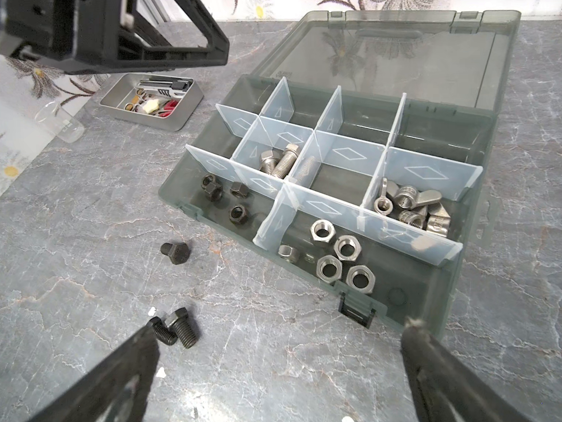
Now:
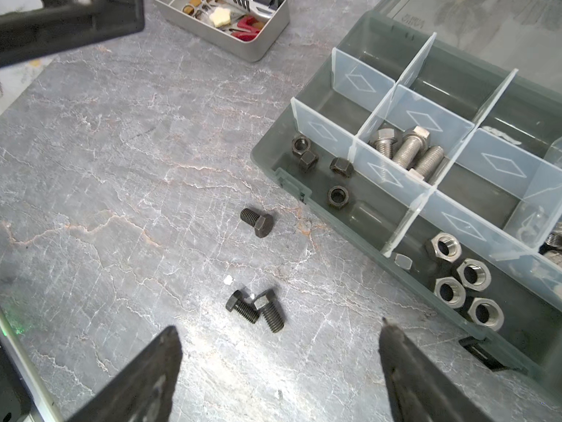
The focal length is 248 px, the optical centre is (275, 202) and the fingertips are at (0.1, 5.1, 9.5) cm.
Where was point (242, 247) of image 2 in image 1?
[165, 278]
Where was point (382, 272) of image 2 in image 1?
[280, 269]
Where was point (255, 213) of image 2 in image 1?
[173, 245]
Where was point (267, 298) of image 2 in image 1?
[177, 315]
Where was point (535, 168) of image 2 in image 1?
[367, 149]
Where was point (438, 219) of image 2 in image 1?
[312, 209]
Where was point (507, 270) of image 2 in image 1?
[376, 238]
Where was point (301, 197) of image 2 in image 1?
[199, 218]
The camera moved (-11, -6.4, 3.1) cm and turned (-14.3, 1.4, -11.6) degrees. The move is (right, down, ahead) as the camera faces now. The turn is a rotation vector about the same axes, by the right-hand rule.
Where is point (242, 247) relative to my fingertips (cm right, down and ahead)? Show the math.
Same point in image 1: (165, 278)
Lens distortion: small
Corrected for the turn = (165, 278) rotated by (14.3, -1.4, 11.6) degrees = (155, 191)
Disparity in x = 155 - 242 = -87 px
Pixels from centre = 155 - 275 = -120 px
Depth = (focal length * move right - pixels from centre * move ahead) / disparity = (248 * (-11) - (-120) * 3.1) / (-87) = (-2728 - (-372)) / (-87) = -2356 / (-87) = 27.1 cm
Right of the camera ~ -3.6 cm
Down from the camera ~ 4.6 cm
Offset = (right, down, depth) - fingertips = (-3.6, 4.6, 27.1) - (0.1, 5.1, 9.5) = (-3.7, -0.5, 17.6) cm
Would closing now pinch that exact spot? no
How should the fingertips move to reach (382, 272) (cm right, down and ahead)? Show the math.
Same point in image 1: (280, 269)
Lens distortion: small
Corrected for the turn = (280, 269) rotated by (14.3, -1.4, 11.6) degrees = (267, 205)
Disparity in x = 267 - 382 = -115 px
Pixels from centre = 267 - 275 = -8 px
Depth = (focal length * move right - pixels from centre * move ahead) / disparity = (248 * (-11) - (-8) * 3.1) / (-115) = (-2728 - (-24.8)) / (-115) = -2703.2 / (-115) = 23.5 cm
Right of the camera ~ 10.3 cm
Down from the camera ~ 6.3 cm
Offset = (right, down, depth) - fingertips = (10.3, 6.3, 23.5) - (0.1, 5.1, 9.5) = (10.2, 1.2, 14.0) cm
Would closing now pinch that exact spot? no
